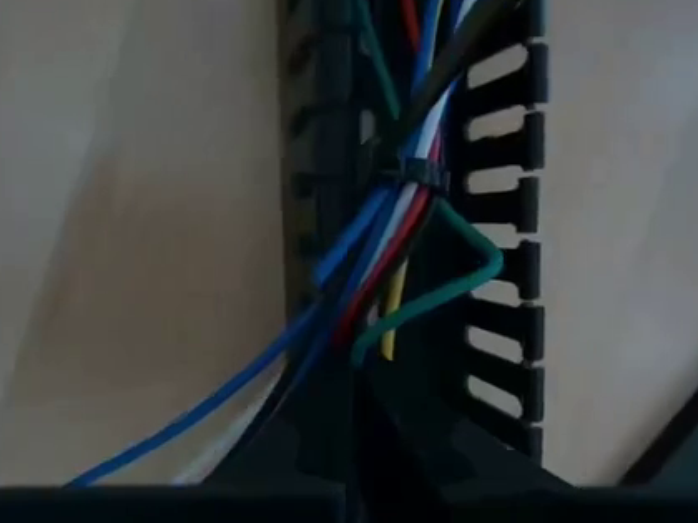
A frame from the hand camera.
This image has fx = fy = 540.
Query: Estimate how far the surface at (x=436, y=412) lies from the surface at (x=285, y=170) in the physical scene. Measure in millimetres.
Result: 91
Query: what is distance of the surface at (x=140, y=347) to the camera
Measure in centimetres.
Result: 13.6
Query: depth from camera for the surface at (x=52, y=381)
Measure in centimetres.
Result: 12.9
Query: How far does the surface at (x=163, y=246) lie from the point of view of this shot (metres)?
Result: 0.137
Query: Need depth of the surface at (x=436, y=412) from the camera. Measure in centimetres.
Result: 7.4
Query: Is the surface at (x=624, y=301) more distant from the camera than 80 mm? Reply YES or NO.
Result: YES
